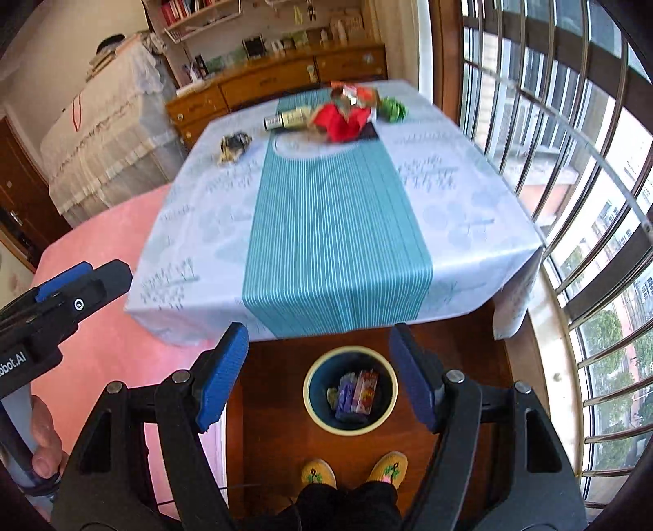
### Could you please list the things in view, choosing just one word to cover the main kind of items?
Furniture

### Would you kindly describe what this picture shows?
A gripper with blue-tipped fingers is held in a room with a cloth-covered table, a round bin on a wooden floor, a wooden drawer unit and a large barred window.

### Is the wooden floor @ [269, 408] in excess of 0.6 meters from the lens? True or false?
True

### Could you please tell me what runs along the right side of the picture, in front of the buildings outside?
A barred window

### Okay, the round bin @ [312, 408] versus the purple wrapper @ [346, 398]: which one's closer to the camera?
The round bin

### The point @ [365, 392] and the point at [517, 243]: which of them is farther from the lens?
The point @ [365, 392]

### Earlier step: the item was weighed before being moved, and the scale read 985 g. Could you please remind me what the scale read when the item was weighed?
985 g

